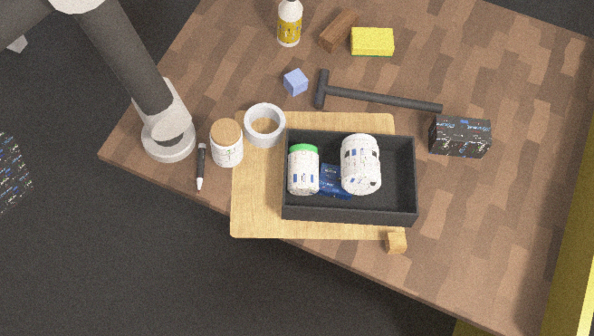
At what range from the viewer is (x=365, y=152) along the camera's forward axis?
1.32 metres

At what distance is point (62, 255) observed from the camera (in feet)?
6.84

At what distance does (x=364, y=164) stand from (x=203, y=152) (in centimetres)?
38.9

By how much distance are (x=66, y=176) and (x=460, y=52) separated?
58.90 inches

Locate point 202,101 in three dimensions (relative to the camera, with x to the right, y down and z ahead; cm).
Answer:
(-24.1, -16.8, 149.1)

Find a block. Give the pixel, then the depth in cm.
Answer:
(396, 243), 131.5 cm

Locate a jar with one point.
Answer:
(360,164)

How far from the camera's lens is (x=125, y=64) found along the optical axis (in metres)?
1.06

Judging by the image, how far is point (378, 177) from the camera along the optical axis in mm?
1299

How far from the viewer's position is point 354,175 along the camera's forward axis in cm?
129.0

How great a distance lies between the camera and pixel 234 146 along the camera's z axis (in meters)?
1.32

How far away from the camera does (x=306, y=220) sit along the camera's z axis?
136.2 cm

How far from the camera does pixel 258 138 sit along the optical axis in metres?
1.40

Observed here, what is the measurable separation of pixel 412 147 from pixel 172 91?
1.852 ft

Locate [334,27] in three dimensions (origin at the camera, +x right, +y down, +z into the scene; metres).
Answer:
(0.099, -0.372, 1.563)

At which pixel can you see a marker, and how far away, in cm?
(200, 165), 139.1 cm

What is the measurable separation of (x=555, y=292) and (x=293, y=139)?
66.4 centimetres
